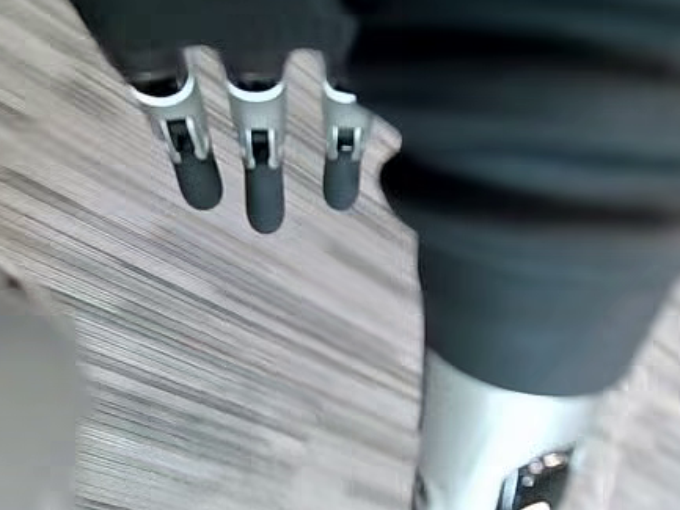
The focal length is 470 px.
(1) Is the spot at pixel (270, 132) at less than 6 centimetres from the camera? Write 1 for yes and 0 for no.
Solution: 0
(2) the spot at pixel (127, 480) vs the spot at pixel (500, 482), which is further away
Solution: The spot at pixel (127, 480)
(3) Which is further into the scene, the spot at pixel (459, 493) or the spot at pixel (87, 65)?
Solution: The spot at pixel (87, 65)
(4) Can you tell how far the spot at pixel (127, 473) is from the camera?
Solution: About 46.7 centimetres
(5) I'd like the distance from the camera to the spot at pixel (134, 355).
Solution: About 48.9 centimetres
